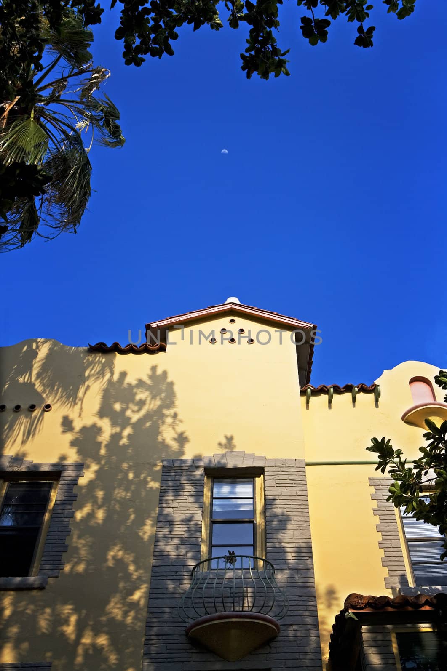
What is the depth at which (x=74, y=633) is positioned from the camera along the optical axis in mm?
8955

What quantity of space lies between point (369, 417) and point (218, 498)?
307 cm

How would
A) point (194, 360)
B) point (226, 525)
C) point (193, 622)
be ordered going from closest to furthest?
point (193, 622) → point (226, 525) → point (194, 360)

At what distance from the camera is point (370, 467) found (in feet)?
36.0

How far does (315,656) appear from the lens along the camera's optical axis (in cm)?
872

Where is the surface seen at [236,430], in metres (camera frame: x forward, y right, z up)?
(11.28, 0.22, -1.60)

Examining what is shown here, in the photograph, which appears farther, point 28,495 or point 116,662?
point 28,495

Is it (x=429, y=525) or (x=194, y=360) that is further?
(x=194, y=360)

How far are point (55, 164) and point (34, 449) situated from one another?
490 cm

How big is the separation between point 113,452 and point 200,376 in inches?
83.5

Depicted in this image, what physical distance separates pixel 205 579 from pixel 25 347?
5592 millimetres

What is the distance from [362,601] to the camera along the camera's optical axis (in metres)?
7.99

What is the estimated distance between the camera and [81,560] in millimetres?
9705

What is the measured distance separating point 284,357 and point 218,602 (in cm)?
472

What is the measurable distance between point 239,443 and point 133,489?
6.18 feet

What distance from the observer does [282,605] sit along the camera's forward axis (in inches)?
360

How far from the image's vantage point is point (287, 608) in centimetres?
914

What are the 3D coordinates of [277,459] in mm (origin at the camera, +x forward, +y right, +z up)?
(10868, 876, -2017)

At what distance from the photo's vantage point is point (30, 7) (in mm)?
8990

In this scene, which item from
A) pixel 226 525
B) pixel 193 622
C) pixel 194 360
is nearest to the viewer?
pixel 193 622

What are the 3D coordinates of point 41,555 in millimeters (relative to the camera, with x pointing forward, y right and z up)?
(9908, -2703, -3262)

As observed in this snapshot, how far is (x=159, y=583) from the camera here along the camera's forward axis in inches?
373

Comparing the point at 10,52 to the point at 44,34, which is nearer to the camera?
the point at 10,52
